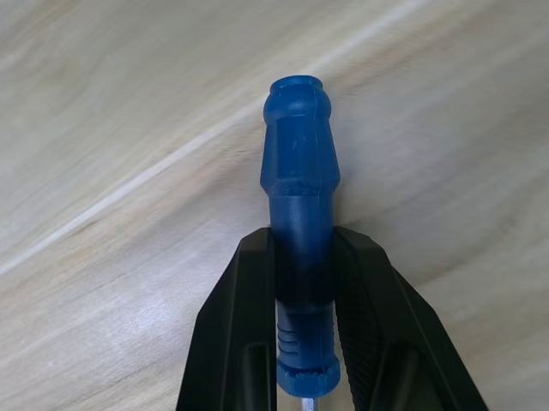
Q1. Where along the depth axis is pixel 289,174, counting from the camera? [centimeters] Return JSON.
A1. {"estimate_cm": 8.6}

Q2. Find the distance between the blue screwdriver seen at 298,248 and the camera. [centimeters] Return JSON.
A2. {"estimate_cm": 8.7}

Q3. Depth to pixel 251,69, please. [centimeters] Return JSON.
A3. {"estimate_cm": 11.8}

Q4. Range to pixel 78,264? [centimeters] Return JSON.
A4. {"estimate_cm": 12.9}

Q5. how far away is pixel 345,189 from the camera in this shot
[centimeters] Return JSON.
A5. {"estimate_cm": 10.9}

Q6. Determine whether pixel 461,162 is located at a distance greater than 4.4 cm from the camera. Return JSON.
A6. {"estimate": true}

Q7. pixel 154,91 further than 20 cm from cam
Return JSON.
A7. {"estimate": false}

